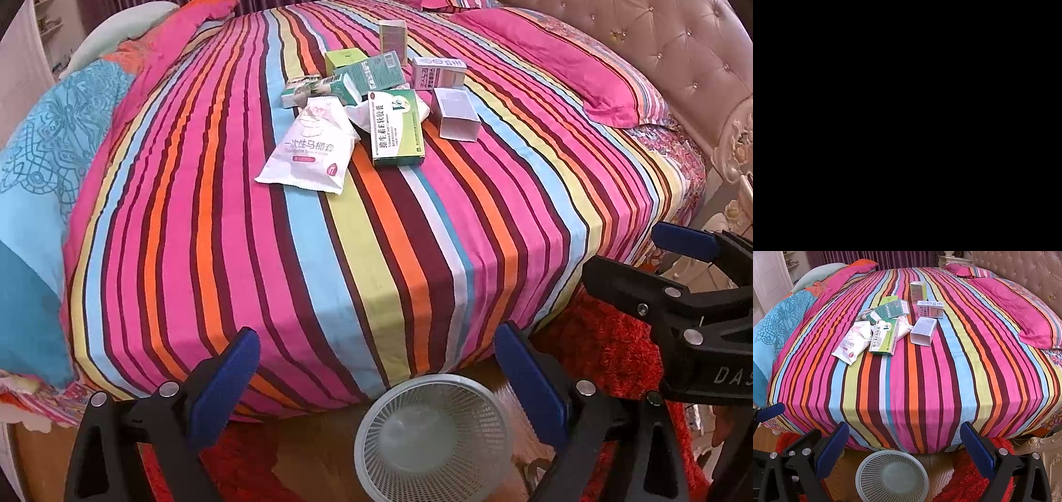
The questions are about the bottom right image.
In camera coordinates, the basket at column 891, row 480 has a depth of 51.0 cm.
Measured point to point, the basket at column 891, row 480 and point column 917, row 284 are 83.9 cm apart.
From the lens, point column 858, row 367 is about 28.9 cm away.
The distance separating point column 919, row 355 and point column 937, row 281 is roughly 68.3 cm.
